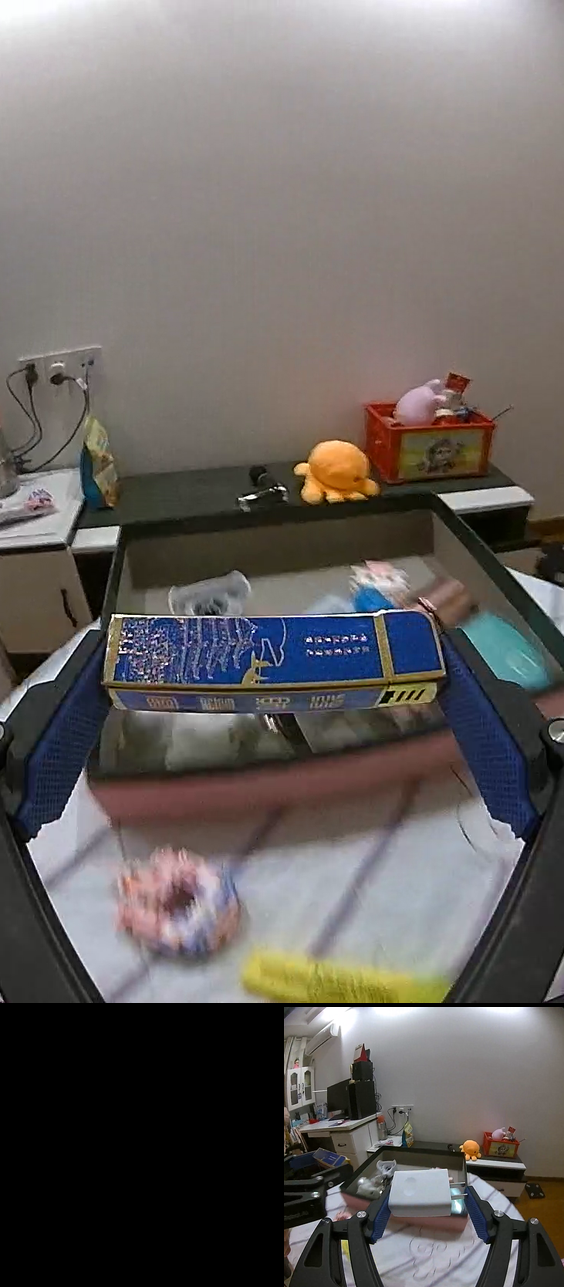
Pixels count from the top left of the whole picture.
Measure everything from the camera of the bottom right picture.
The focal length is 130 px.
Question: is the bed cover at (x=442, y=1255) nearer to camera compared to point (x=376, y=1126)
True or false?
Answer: True.

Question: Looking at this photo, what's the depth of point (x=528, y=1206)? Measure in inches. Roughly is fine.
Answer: 36 inches.

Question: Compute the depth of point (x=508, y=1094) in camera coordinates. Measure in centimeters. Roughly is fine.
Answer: 101 centimeters.

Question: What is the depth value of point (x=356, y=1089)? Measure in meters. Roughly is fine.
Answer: 1.02 meters.

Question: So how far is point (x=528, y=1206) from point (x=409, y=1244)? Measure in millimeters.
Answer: 1341 millimeters.

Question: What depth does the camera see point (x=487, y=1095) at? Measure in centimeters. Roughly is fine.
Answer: 107 centimeters.

